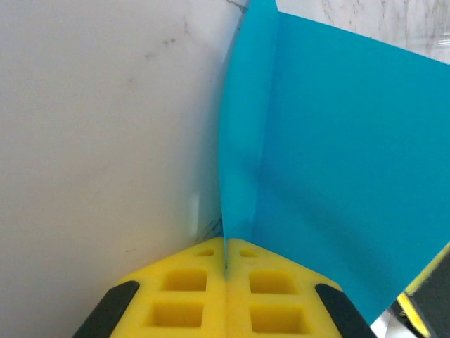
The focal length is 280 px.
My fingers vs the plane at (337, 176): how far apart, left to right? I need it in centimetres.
3.8 right
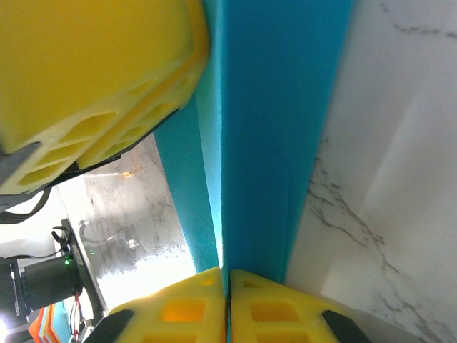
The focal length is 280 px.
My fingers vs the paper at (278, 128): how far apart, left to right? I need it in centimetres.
1.2 right
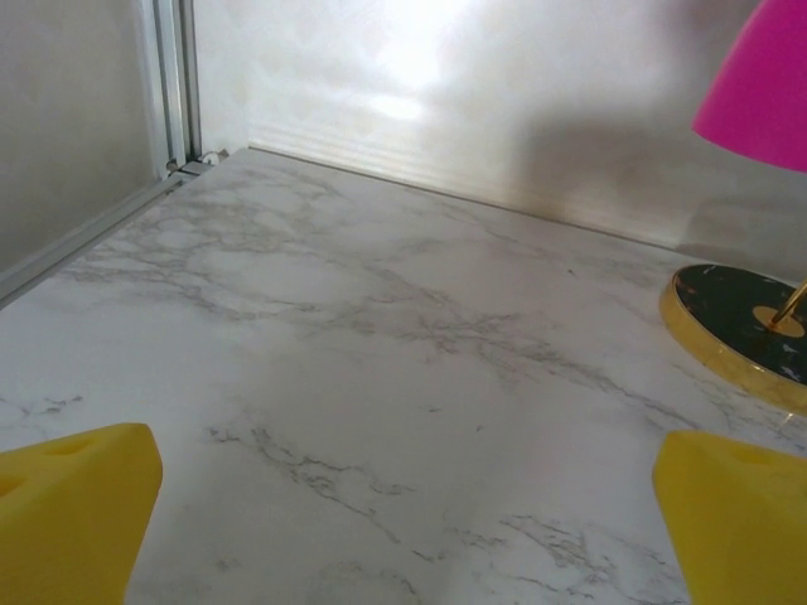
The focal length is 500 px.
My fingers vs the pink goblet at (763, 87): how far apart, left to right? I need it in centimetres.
17.0 right
